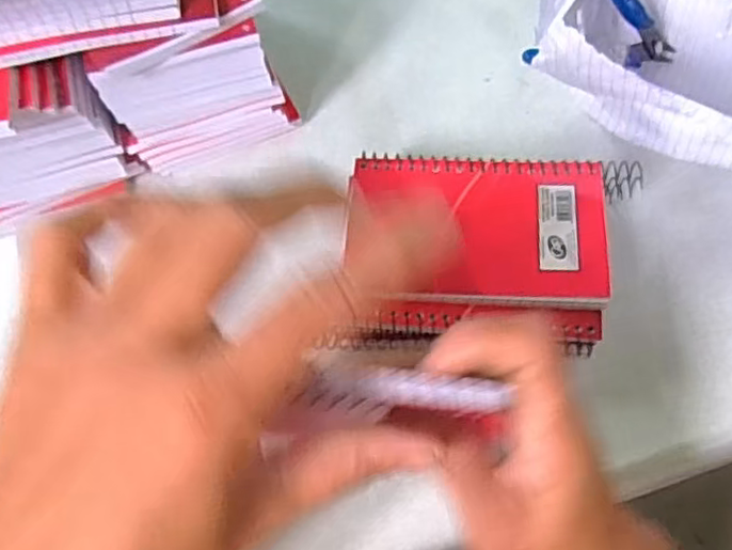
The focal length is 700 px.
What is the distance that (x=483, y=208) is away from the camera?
1.167 feet

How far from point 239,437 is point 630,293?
257 mm

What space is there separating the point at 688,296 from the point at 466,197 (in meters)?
0.130

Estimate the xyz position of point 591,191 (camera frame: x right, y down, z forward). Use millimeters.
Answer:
(117, -43, 352)

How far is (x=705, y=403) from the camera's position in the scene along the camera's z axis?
1.079 ft

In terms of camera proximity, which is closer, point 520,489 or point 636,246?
point 520,489

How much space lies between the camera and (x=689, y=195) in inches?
14.93

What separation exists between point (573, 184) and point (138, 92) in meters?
0.222

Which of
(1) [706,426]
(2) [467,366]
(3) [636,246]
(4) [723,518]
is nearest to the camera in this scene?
(2) [467,366]

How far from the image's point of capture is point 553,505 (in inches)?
8.58

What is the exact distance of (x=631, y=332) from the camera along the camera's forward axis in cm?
34.9

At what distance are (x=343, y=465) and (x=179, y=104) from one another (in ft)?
0.813

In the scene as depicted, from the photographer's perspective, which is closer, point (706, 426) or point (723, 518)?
point (706, 426)

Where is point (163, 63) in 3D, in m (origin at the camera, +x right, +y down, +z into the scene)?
(-0.095, -0.101, 0.353)

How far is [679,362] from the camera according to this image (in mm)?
338

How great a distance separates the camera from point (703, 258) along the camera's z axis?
0.362 m

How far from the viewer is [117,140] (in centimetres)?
39.5

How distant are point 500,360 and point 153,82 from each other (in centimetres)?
24.2

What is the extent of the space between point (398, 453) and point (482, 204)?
0.608 feet

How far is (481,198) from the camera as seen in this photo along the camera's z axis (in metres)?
0.359

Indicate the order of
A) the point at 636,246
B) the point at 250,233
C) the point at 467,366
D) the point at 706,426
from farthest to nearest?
the point at 636,246 → the point at 706,426 → the point at 467,366 → the point at 250,233

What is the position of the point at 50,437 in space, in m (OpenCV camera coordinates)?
(-0.073, 0.038, 0.178)

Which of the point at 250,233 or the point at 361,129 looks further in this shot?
the point at 361,129
